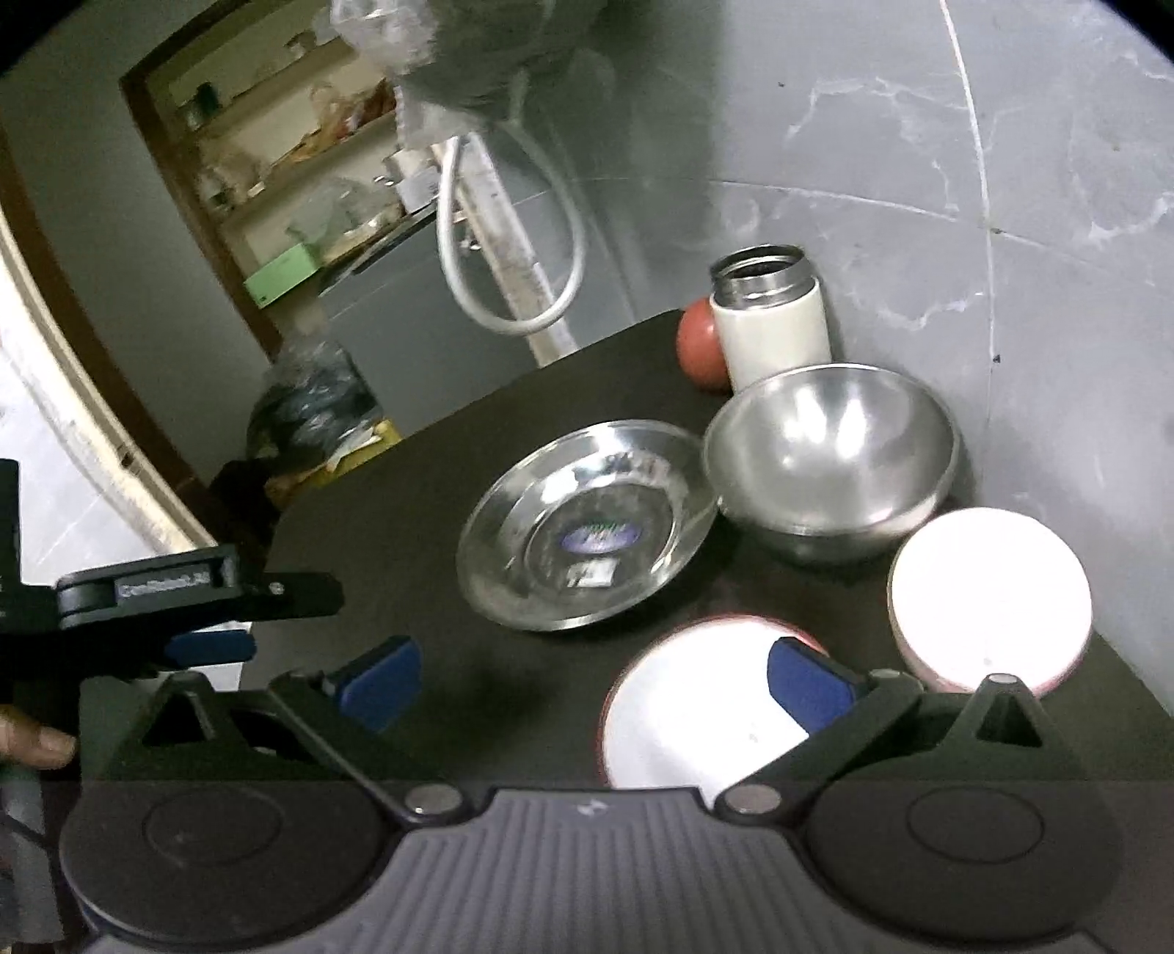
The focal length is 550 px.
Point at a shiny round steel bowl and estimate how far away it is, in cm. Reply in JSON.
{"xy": [829, 461], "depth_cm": 26.6}
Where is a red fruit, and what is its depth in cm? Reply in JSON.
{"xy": [698, 346], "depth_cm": 36.6}
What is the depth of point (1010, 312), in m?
0.160
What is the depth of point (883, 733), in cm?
6.7
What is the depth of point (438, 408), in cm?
118.6
